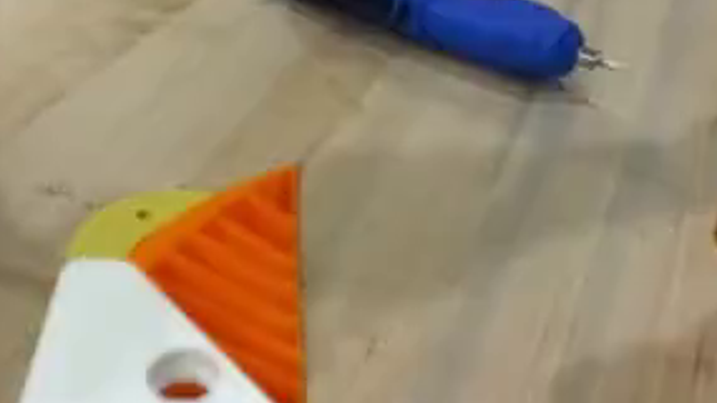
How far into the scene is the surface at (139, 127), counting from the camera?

0.478 meters or so.

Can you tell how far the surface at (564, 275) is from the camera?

Maybe 0.433 meters.

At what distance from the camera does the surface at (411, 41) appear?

Its depth is about 0.590 meters.

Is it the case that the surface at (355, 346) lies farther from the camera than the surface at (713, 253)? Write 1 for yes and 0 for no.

0

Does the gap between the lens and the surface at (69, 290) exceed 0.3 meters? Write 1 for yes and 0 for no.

0

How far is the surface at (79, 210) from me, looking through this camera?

Its depth is about 0.422 meters.

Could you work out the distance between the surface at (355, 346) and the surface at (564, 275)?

I'd say 0.112 meters.

